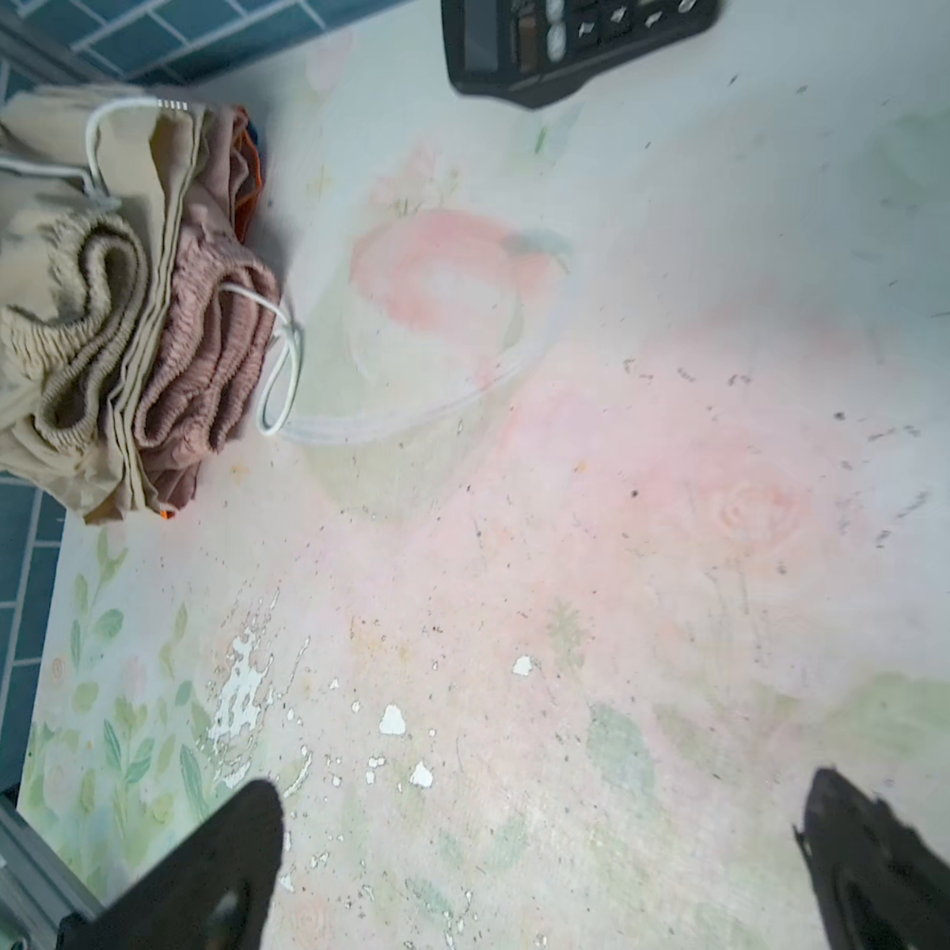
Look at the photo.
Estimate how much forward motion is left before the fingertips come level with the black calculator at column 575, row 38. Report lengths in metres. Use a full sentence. Depth-wise, along the approach, the black calculator at column 575, row 38 lies in front of the fingers by 0.294 m.
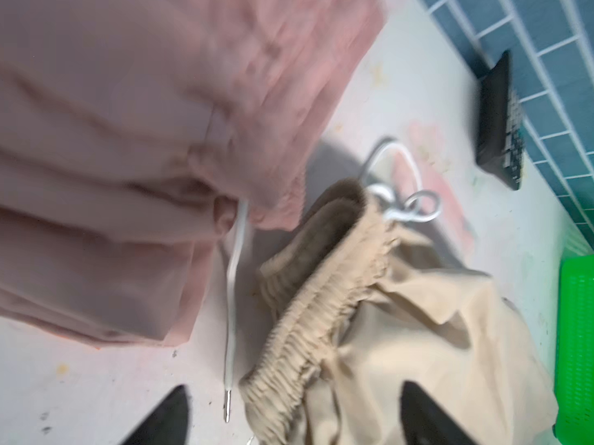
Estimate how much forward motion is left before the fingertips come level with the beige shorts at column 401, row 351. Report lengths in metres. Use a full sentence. Depth-wise, along the approach, the beige shorts at column 401, row 351 lies in front of the fingers by 0.056 m.
